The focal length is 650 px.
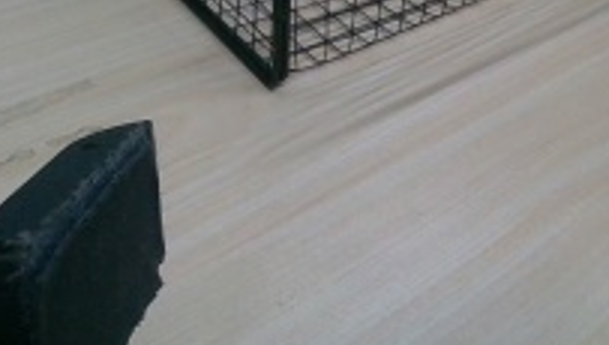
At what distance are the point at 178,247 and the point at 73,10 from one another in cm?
14.7

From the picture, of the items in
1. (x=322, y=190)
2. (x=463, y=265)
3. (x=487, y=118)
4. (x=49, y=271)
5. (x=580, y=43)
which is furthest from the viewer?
(x=580, y=43)

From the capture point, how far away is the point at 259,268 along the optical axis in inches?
7.94

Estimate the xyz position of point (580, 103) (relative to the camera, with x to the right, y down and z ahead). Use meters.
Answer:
(0.111, -0.028, 0.252)

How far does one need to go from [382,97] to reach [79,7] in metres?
0.147

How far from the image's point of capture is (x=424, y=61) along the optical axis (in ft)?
0.888

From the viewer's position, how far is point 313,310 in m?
0.192

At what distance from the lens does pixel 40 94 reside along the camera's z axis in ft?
0.845

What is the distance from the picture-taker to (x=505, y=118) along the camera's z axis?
0.246m

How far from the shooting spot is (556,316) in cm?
18.8

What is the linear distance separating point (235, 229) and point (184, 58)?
9.3 centimetres

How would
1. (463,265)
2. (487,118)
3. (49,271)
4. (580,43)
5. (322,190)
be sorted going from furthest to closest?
(580,43), (487,118), (322,190), (463,265), (49,271)

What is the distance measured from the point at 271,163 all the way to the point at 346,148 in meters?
0.028

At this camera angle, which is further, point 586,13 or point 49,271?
point 586,13

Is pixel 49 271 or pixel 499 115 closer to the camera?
pixel 49 271

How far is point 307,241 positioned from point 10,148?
0.113 m

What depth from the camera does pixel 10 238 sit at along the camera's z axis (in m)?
0.068

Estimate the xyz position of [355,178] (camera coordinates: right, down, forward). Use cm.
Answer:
(1.8, 0.2, 22.6)

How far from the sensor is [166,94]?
0.257m

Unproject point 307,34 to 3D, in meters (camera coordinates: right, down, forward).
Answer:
(0.002, -0.061, 0.283)

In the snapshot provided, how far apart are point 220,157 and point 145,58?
6.7 cm

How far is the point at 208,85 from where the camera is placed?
26.1 centimetres

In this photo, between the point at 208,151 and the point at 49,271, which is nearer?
the point at 49,271
